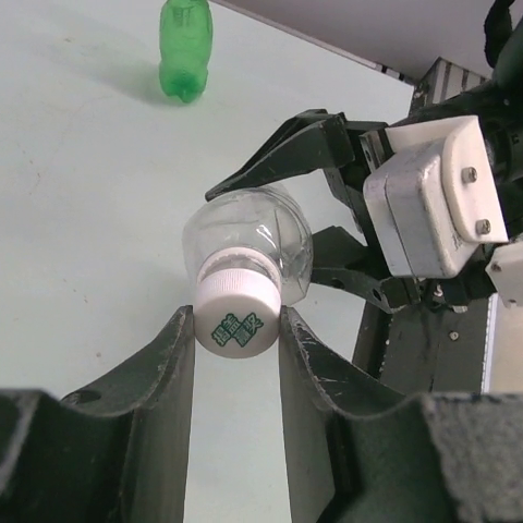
Could you estimate how far the small round white plastic cap is from the camera? Reply in plain English.
Answer: Maybe 0.134 m.
Could you estimate how far the green bottle is from the camera? Reply in plain English.
Answer: Maybe 0.445 m.
How wide is the small round white plastic cap, so I know how far to open the claw? Reply in plain English.
Answer: Just about 0.027 m.
